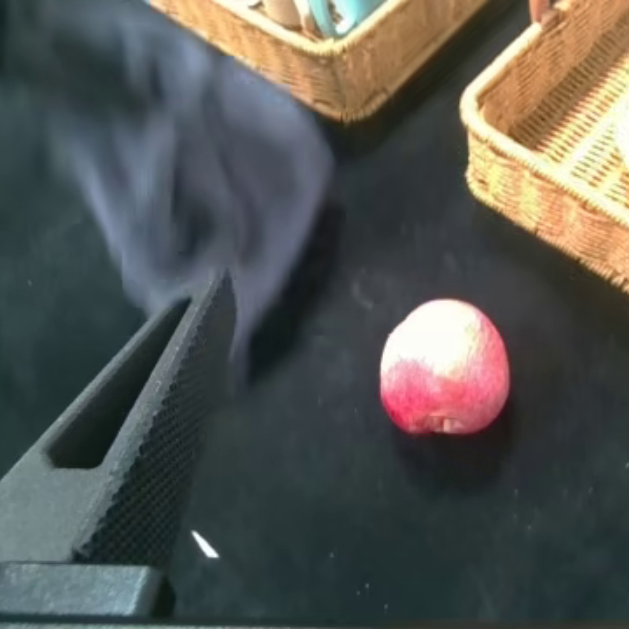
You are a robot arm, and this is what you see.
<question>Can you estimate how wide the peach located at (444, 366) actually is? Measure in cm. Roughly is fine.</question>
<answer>7 centimetres</answer>
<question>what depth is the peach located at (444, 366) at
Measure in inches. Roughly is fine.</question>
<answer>11 inches</answer>
